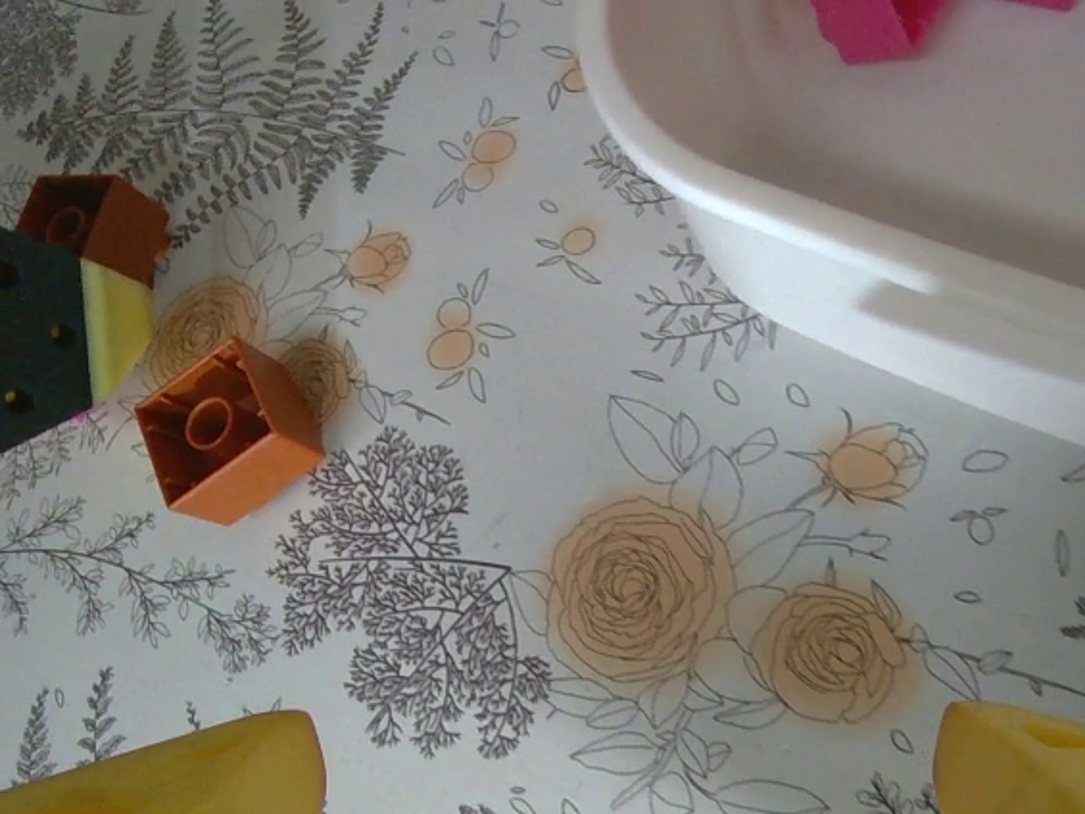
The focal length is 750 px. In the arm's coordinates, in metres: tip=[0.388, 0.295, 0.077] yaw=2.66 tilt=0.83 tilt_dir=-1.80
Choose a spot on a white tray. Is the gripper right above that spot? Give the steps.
White tray: at (991, 215)
Spot straight below the gripper: (707, 742)
Gap right in the image ≈ 0.070 m
Gap up in the image ≈ 0.105 m
Image right, in the arm's axes = (cos(yaw), sin(yaw)) = (cos(2.66), sin(2.66)) = (-0.886, 0.463)
Image up, in the arm's axes = (-sin(yaw), cos(yaw)) = (-0.463, -0.886)
Move = gap right · image right + gap up · image up = 0.070 · (-0.886, 0.463) + 0.105 · (-0.463, -0.886) = (-0.111, -0.061) m
Goal = tip + move = (0.388, 0.295) + (-0.111, -0.061) = (0.277, 0.234) m
Distance to move = √((-0.111)² + (-0.061)²) = 0.127 m
Lined up (within 0.02 m)? 0.127 ≥ 0.02, so no
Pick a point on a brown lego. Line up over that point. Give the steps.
Brown lego: at (233, 432)
Spot straight below the gripper: (707, 742)
Gap right in the image ≈ -0.103 m
Gap up in the image ≈ 0.069 m
Image right, in the arm's axes = (cos(yaw), sin(yaw)) = (cos(2.66), sin(2.66)) = (-0.886, 0.463)
Image up, in the arm's axes = (-sin(yaw), cos(yaw)) = (-0.463, -0.886)
Move = gap right · image right + gap up · image up = -0.103 · (-0.886, 0.463) + 0.069 · (-0.463, -0.886) = (0.059, -0.109) m
Goal = tip + move = (0.388, 0.295) + (0.059, -0.109) = (0.447, 0.186) m
Distance to move = √(0.059² + (-0.109)²) = 0.124 m
Lined up to begin with (within 0.02 m)? 0.124 ≥ 0.02, so no
